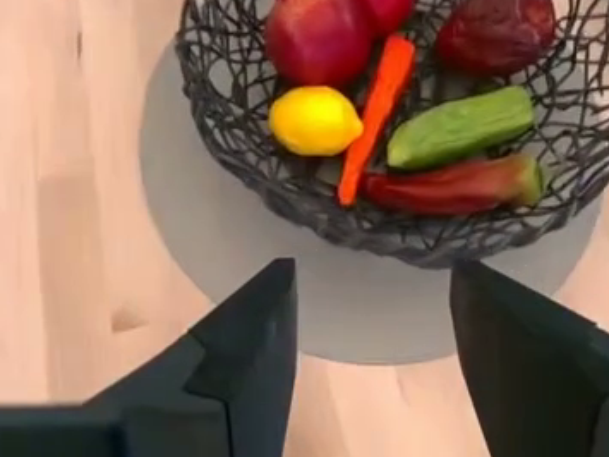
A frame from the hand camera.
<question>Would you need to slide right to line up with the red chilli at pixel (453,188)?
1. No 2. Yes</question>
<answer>2</answer>
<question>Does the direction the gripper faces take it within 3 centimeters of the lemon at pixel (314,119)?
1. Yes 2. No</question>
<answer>2</answer>
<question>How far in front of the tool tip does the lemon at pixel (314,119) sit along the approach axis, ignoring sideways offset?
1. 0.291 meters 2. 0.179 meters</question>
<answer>1</answer>
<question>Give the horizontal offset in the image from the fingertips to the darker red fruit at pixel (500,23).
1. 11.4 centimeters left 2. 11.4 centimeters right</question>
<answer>2</answer>
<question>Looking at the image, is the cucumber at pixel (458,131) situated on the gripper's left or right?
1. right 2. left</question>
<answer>1</answer>
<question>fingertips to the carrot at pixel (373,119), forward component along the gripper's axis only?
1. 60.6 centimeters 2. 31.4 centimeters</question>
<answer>2</answer>
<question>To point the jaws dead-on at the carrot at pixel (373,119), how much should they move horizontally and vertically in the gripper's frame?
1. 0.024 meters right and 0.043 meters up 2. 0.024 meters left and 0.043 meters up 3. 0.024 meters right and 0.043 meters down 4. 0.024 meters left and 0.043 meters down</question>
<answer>3</answer>
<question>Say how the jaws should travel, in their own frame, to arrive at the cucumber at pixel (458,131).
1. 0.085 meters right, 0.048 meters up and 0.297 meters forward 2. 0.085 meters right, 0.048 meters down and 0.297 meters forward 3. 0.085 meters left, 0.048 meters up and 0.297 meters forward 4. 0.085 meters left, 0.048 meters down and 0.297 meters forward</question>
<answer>2</answer>
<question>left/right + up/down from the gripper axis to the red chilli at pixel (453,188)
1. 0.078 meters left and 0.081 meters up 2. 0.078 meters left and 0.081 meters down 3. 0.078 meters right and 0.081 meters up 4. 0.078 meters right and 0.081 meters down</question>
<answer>4</answer>
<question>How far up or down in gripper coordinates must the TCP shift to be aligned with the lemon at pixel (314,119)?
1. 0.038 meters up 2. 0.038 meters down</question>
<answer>2</answer>
